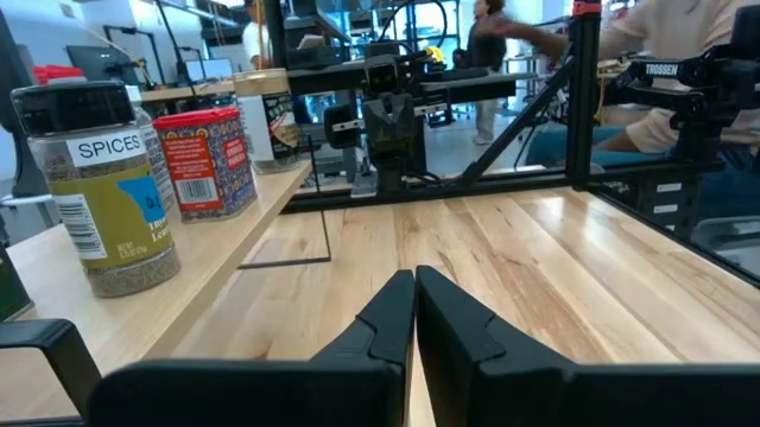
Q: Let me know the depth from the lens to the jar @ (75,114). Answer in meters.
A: 0.182 m
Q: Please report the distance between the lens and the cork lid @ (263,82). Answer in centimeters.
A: 43.0 cm
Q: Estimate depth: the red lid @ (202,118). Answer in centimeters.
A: 28.6 cm
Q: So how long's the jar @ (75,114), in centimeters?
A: 10.7 cm
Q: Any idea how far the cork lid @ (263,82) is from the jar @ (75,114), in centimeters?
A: 26.8 cm
